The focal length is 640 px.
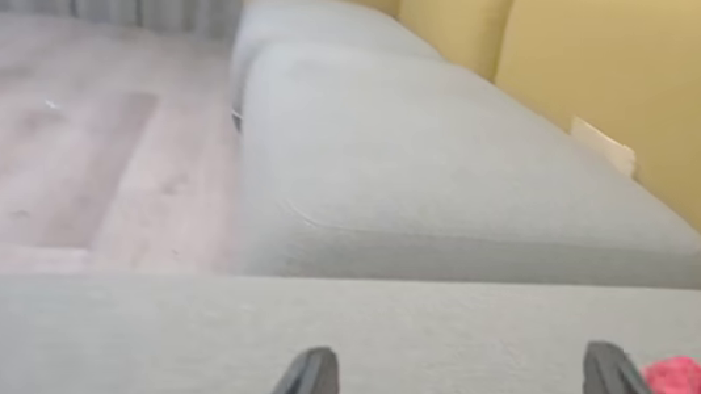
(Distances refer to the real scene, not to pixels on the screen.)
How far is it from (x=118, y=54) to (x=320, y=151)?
2.38m

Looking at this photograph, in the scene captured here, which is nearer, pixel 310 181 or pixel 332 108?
pixel 310 181

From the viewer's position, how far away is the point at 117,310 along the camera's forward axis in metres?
0.38

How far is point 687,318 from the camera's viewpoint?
1.463 feet

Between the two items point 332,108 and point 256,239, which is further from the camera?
point 332,108

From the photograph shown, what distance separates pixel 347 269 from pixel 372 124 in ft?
1.04

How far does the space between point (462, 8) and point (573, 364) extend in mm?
1743

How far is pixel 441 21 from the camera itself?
2.17 meters

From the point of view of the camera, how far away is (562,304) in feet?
1.46

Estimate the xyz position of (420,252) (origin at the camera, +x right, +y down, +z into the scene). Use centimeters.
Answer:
(7.2, 5.6, 65.5)

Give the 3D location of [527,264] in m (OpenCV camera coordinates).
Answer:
(0.189, 0.071, 0.670)

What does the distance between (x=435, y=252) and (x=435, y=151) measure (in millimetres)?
201

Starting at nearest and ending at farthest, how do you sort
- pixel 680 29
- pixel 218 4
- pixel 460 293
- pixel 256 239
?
pixel 460 293, pixel 256 239, pixel 680 29, pixel 218 4

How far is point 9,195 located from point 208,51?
6.601 ft

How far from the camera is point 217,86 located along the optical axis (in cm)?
271.1

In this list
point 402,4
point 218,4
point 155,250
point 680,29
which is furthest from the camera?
point 218,4

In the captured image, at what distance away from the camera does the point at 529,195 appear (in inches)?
29.25

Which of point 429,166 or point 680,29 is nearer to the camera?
point 429,166

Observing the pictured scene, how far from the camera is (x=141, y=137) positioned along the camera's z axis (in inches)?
76.88

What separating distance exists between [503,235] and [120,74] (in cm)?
225.8

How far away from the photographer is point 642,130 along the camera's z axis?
1.02 meters

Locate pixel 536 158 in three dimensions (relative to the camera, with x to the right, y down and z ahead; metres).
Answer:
(0.262, -0.056, 0.899)

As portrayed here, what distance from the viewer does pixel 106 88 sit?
2391mm
